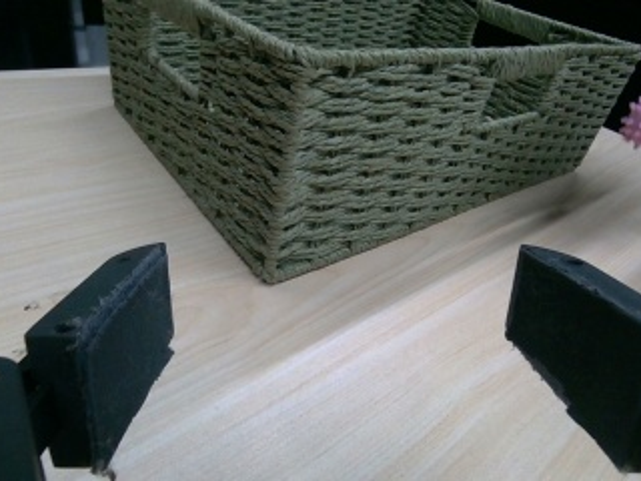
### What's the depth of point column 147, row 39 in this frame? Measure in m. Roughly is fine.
0.28 m

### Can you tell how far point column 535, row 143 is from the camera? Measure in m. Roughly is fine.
0.35 m

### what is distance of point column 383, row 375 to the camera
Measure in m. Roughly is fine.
0.21 m

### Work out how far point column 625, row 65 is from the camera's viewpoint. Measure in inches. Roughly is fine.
15 in

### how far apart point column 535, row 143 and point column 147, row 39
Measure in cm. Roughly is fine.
30 cm

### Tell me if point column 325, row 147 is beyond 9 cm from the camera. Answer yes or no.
yes

